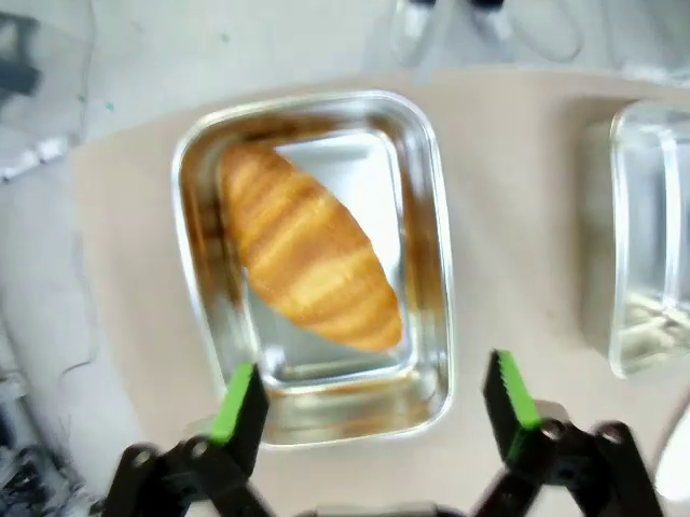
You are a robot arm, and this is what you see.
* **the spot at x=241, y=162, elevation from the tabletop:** 1.0 inches
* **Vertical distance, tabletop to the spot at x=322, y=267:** 1.7 inches
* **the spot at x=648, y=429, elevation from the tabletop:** 0.0 inches
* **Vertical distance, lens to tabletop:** 9.3 inches
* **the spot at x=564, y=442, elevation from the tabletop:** 6.5 inches
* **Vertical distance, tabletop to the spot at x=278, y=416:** 1.2 inches
